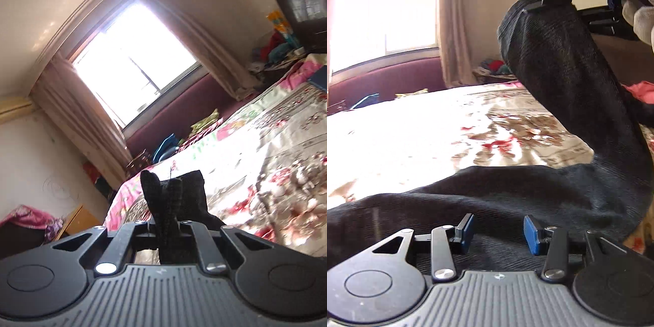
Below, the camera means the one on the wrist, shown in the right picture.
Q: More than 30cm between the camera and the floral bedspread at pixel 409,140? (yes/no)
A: Yes
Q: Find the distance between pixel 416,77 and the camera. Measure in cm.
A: I'd say 185.9cm.
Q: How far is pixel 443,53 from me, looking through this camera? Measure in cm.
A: I'd say 181.1cm.
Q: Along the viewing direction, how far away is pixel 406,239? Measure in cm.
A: Pixel 406,239 sits about 8.2cm away.
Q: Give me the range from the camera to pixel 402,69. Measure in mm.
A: Roughly 1770mm.
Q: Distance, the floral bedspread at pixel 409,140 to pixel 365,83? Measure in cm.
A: I'd say 182.4cm.
